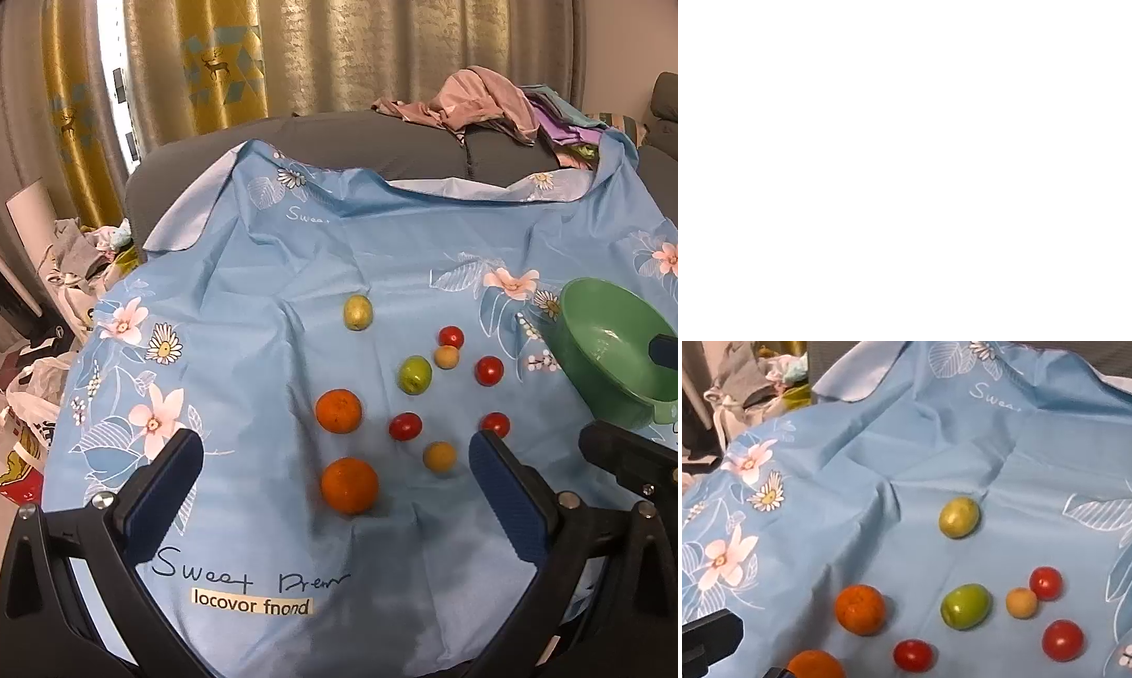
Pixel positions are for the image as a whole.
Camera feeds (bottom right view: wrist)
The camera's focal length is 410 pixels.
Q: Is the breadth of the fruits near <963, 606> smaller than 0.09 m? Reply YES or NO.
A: YES
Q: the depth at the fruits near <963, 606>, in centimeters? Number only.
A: 31.1
